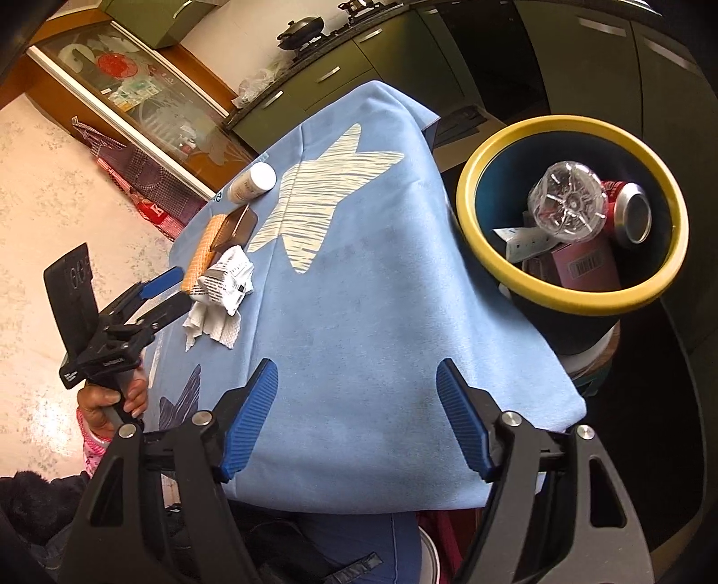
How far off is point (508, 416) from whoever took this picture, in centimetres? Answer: 7.3 cm.
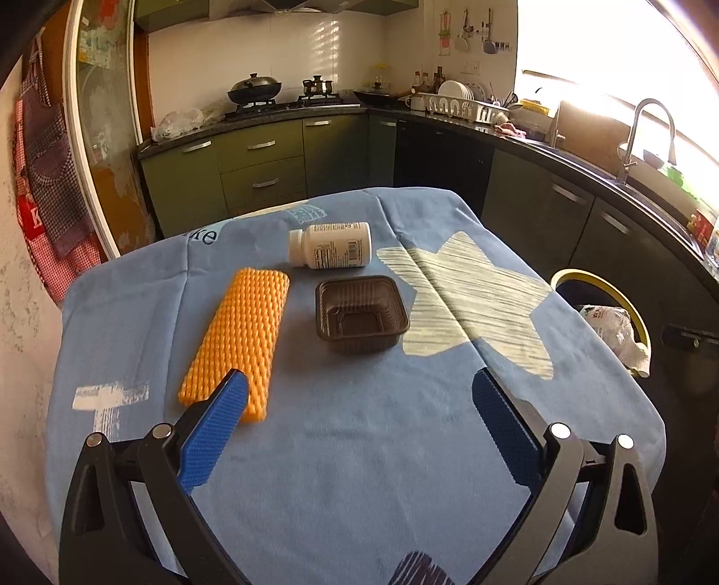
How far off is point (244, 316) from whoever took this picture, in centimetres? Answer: 20.7 cm.
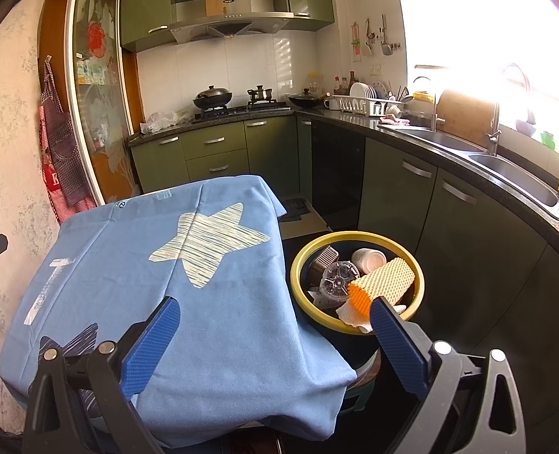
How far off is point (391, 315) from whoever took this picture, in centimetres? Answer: 8.7 cm.
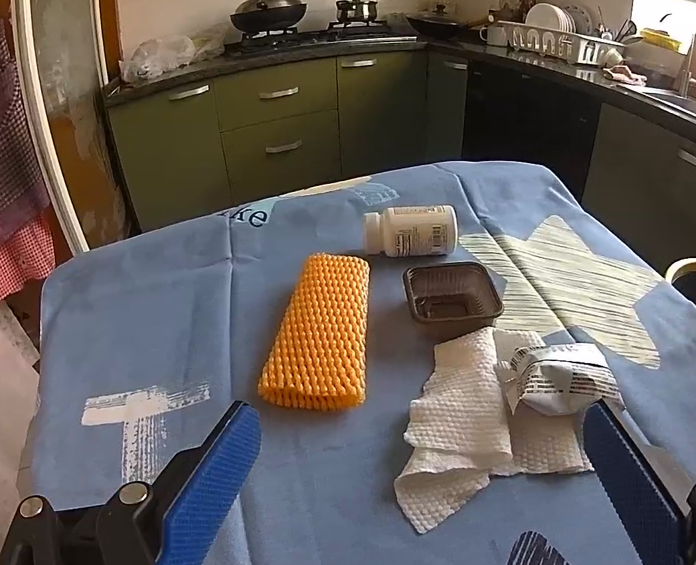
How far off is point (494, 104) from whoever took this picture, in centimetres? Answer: 123.4 cm.
